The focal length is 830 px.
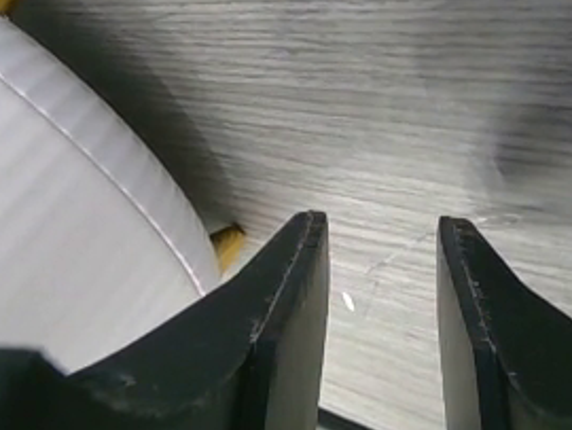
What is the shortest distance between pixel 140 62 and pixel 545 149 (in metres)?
0.099

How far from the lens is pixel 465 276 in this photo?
108mm

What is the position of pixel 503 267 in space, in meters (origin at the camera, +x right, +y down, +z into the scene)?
(0.030, 0.007, 0.112)

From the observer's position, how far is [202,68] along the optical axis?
17.5 cm

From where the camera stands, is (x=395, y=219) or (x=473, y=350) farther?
(x=395, y=219)

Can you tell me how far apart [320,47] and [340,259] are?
7.8 cm

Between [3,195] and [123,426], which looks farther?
[3,195]

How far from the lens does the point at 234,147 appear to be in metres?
0.195

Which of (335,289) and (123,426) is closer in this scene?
(123,426)

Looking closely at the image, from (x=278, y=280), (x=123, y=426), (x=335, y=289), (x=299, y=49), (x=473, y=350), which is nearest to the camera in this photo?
(x=123, y=426)

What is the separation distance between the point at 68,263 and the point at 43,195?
0.014 m

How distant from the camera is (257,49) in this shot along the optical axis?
0.515ft

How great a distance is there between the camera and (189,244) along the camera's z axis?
0.614 feet

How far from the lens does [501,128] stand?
0.131 metres

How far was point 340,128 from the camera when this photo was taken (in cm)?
16.1

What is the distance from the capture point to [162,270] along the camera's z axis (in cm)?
18.1

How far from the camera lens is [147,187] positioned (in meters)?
0.178

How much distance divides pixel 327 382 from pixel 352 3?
19.4 cm

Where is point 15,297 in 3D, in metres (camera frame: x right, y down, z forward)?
(-0.049, 0.015, 0.162)

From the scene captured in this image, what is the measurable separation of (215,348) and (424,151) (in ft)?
0.245

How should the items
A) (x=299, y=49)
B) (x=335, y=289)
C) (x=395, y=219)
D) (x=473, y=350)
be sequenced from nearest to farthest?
(x=473, y=350) < (x=299, y=49) < (x=395, y=219) < (x=335, y=289)

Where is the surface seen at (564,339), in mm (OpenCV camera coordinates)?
(29, 13, 86)

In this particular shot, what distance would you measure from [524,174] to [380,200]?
0.043 meters
